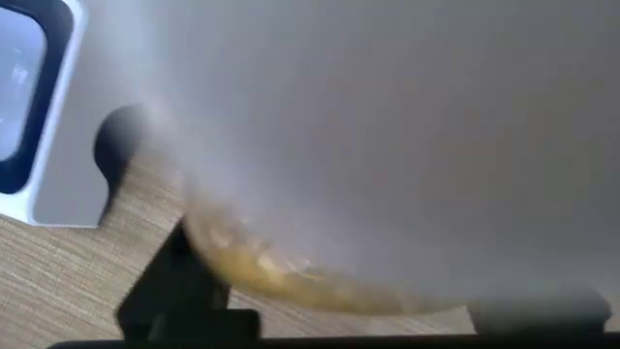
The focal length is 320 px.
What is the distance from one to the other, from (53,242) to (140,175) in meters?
0.067

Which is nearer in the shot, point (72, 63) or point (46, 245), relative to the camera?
point (72, 63)

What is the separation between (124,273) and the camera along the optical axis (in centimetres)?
19.3

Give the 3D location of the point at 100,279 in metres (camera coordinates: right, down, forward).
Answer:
(-0.128, 0.065, 0.193)

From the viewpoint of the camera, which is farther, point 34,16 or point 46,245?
point 46,245

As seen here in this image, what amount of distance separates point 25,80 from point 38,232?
104 millimetres

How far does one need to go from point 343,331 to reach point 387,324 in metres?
0.026

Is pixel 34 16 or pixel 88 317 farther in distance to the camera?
pixel 88 317

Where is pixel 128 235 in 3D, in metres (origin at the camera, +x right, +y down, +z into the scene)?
(-0.112, 0.038, 0.195)

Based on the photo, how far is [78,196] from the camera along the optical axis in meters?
0.175

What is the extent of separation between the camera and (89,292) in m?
0.192

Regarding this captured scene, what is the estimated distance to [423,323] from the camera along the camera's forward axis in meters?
0.184

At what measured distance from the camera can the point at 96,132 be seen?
0.175 meters

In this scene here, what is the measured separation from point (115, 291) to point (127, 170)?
0.245 feet

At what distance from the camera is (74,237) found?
196 millimetres

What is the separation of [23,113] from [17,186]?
3.4cm

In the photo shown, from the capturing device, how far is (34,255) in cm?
19.5

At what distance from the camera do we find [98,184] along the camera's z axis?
0.187 m

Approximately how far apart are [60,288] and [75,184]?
0.072 metres

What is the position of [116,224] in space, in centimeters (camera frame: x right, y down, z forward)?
(-12.0, 3.2, 19.6)

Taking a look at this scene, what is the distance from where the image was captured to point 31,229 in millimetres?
197
